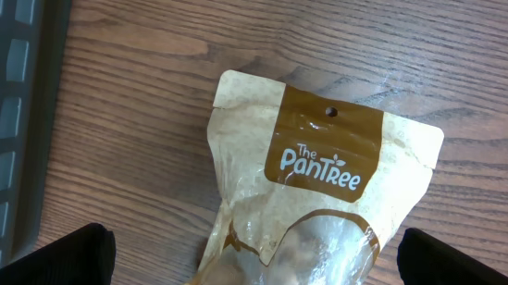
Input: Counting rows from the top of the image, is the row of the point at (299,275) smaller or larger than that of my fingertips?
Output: The row number is larger for the point at (299,275).
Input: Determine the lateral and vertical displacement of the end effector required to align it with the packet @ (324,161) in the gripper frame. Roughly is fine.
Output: The in-plane displacement from the gripper axis to the packet @ (324,161) amounts to 0.04 meters to the right and 0.02 meters down.
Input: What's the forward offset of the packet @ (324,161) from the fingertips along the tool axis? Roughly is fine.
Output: The along-axis distance from the fingertips to the packet @ (324,161) works out to 0.09 meters.
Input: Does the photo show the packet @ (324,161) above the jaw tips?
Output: Yes.
